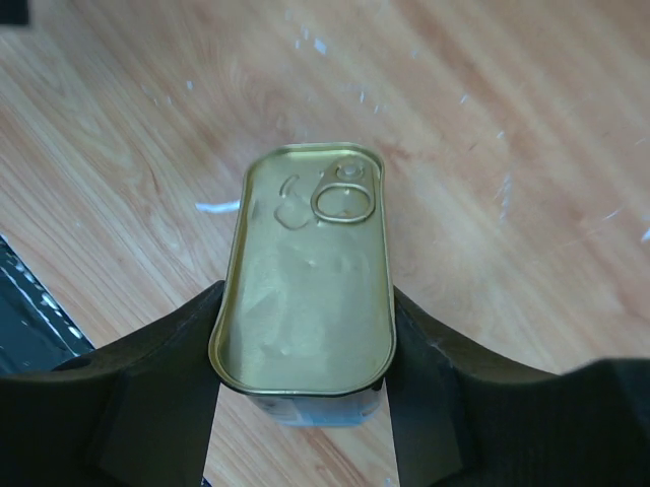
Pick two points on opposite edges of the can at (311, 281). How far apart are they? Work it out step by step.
Physical size ≈ 5.3 cm
Opposite edges: (229, 264), (392, 299)
Apparent size = √((392 - 229)² + (299 - 264)²) = 167 px
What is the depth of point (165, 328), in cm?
9.9
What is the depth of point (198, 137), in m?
0.226
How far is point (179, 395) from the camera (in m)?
0.094
